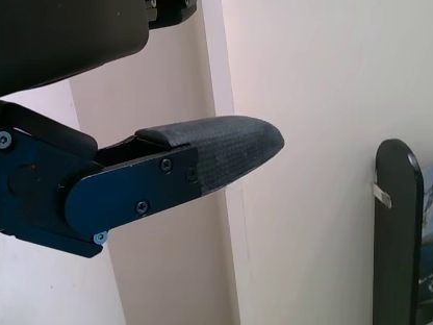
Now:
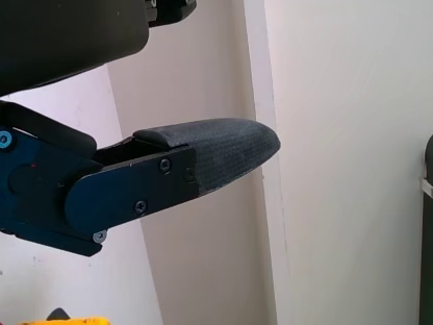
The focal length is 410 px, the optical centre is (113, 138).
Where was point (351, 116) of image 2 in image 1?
[306, 125]
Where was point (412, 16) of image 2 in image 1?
[360, 28]
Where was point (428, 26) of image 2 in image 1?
[374, 38]
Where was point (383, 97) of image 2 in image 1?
[335, 106]
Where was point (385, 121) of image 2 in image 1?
[338, 129]
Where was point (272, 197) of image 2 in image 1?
[233, 206]
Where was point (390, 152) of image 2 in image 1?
[343, 159]
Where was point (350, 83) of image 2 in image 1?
[304, 93]
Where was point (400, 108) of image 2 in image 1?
[351, 117]
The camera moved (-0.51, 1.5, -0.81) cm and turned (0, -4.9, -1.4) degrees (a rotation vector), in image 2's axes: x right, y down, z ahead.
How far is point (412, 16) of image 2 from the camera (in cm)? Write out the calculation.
Match in image 1: (360, 28)
Lens distortion: too large to triangulate
Depth: about 38.5 cm
